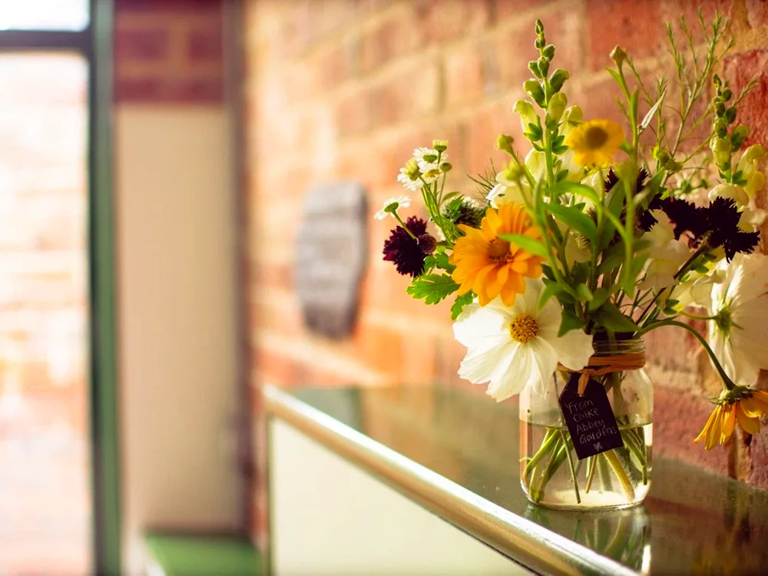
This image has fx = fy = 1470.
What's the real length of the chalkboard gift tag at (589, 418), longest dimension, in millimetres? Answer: 52 millimetres
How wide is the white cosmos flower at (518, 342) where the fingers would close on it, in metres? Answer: 0.080 metres
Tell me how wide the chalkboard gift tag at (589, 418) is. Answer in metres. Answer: 0.030 metres
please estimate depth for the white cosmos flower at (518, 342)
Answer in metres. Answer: 0.900 metres
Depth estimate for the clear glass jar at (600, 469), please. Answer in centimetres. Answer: 94.2 centimetres
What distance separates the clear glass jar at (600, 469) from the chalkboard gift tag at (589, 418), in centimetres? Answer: 4.9 centimetres
